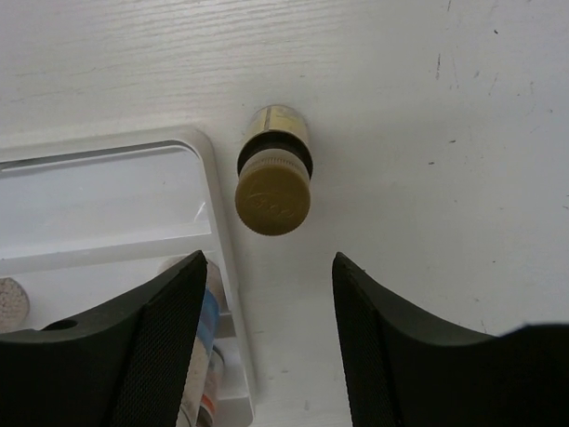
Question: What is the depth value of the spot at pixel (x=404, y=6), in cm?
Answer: The camera is 24.5 centimeters from the spot at pixel (x=404, y=6).

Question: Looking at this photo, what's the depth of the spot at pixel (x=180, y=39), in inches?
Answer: The spot at pixel (x=180, y=39) sits about 9.8 inches away.

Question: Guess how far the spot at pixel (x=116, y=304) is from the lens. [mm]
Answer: It's roughly 91 millimeters from the lens.

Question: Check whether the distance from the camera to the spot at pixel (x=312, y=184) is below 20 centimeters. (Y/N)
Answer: N

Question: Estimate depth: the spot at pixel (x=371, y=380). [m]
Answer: The camera is 0.084 meters from the spot at pixel (x=371, y=380).

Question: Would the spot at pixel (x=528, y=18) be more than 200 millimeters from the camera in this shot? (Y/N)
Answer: Y

